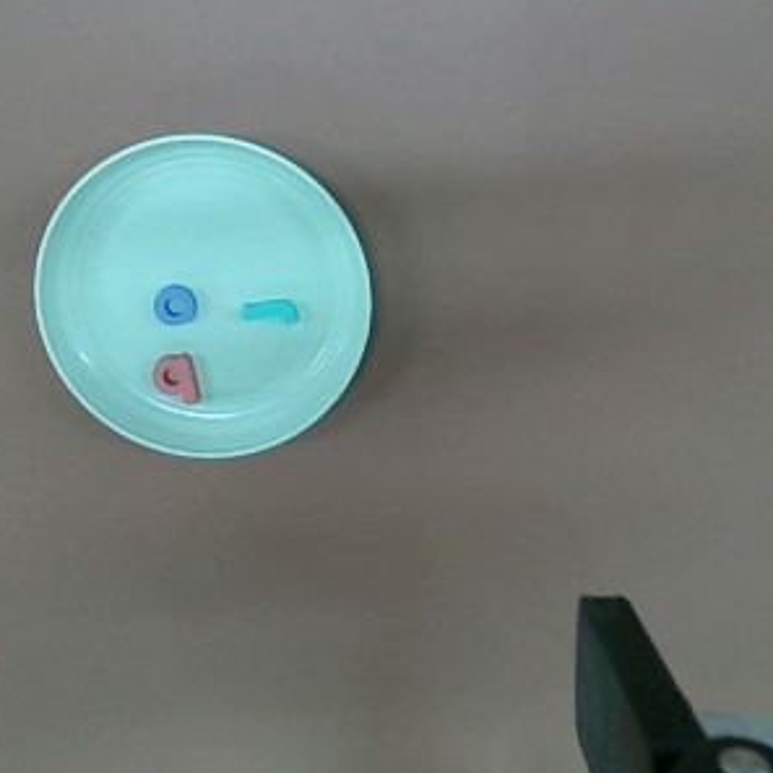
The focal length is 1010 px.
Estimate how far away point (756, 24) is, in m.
0.569
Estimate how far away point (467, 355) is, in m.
0.621
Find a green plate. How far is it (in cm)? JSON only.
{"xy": [201, 292], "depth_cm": 61.2}
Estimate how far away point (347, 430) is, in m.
0.635
